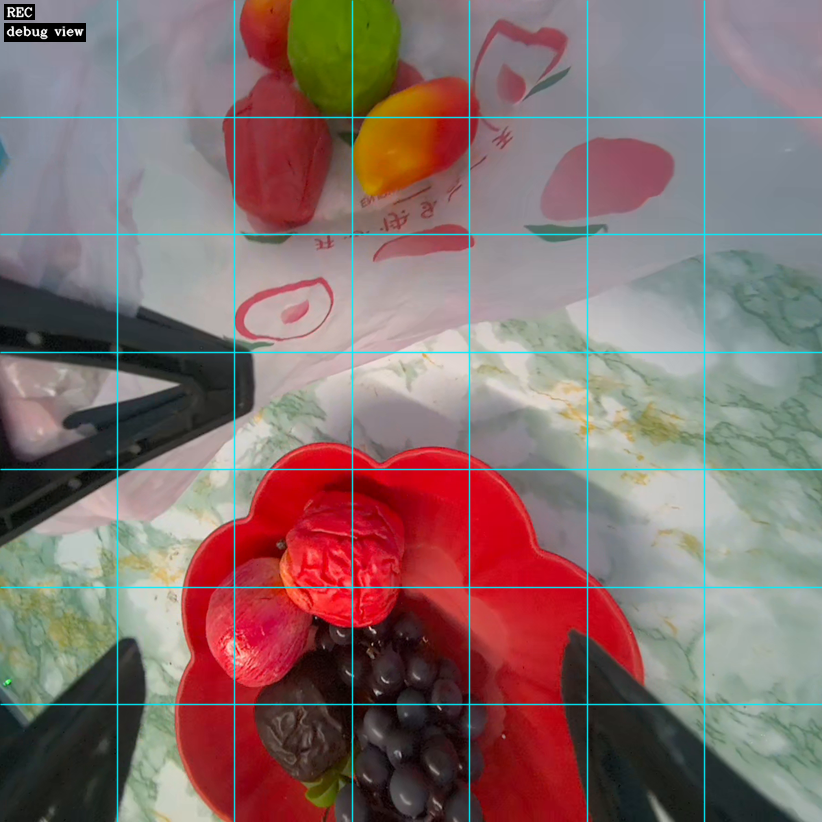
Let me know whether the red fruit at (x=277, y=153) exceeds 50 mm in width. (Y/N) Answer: Y
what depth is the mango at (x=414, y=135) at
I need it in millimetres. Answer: 272 mm
